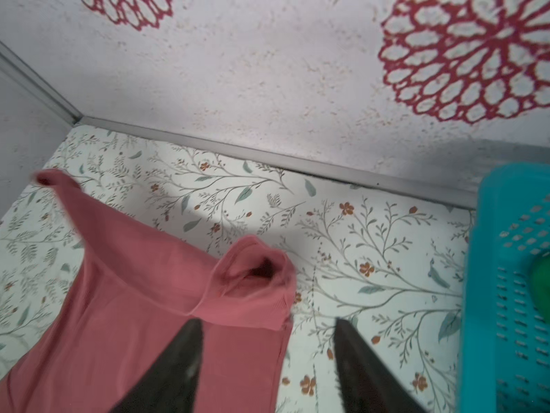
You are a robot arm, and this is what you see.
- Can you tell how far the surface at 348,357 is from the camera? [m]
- 0.08 m
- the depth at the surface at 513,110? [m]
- 0.22 m
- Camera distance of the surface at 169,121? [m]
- 0.43 m
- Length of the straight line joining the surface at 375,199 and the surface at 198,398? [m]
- 0.31 m
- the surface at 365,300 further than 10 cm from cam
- yes
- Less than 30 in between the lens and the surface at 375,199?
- yes
